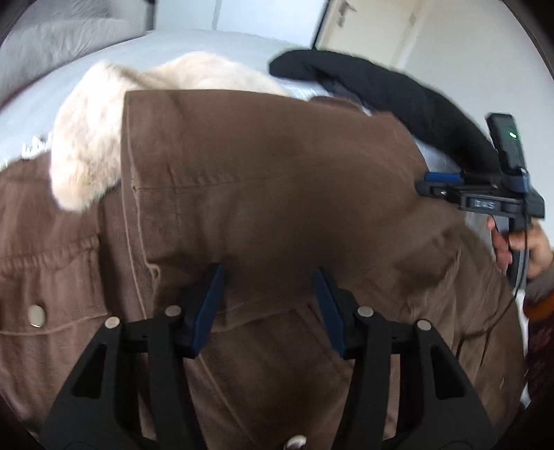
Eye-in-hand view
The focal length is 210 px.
Okay, the spot at pixel [98, 172] versus the spot at pixel [413, 66]: which one's closer to the camera?
spot at pixel [98, 172]
Compute the depth of the spot at pixel [221, 159] in camera coordinates. In millimeters, please. No need to be exact.
114
Which object has the greater depth, the spot at pixel [367, 204] or the spot at pixel [125, 149]?
spot at pixel [367, 204]
